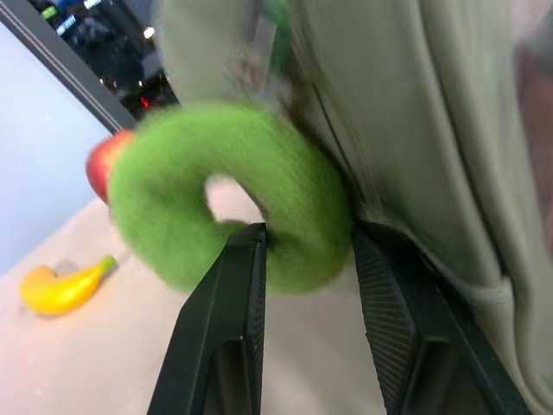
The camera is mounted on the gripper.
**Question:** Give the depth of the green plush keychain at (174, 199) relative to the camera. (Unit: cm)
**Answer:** That's 9.5 cm.

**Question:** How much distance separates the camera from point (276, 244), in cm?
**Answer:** It's roughly 9.9 cm from the lens.

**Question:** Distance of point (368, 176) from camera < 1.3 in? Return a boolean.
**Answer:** False

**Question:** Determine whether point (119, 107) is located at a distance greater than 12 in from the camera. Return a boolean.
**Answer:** True

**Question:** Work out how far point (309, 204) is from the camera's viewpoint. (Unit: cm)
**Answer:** Somewhere near 8.4 cm.

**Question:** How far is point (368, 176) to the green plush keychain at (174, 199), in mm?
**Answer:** It comes to 53 mm.

